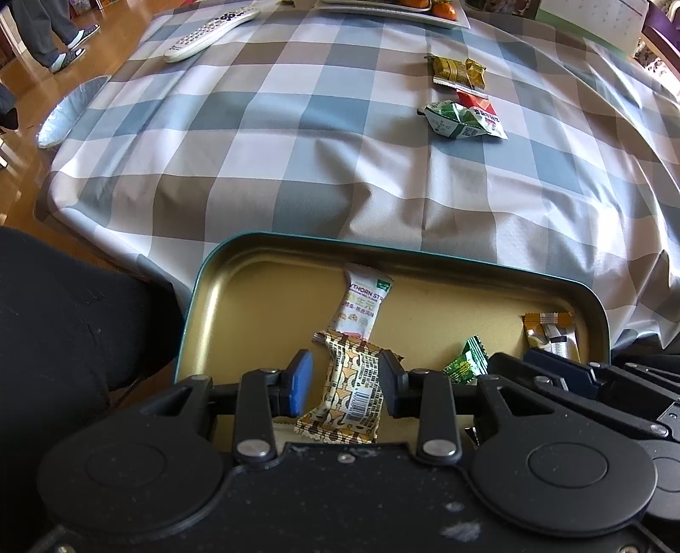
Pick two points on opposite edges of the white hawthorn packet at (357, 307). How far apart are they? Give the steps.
Physical span ≈ 5.0 cm
Opposite edges: (349, 334), (371, 268)
Span in the image = sqrt((371 - 349)^2 + (334 - 268)^2) = 70 px
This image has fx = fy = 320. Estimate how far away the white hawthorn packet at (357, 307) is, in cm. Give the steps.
Distance from the camera = focal length * physical span / span in the image = 320 * 5.0 / 70 = 22.9 cm
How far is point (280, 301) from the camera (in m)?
0.225
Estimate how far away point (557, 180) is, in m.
0.286
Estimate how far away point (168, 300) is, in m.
0.240
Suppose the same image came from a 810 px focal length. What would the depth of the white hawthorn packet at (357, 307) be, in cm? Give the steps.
Distance from the camera = focal length * physical span / span in the image = 810 * 5.0 / 70 = 57.9 cm
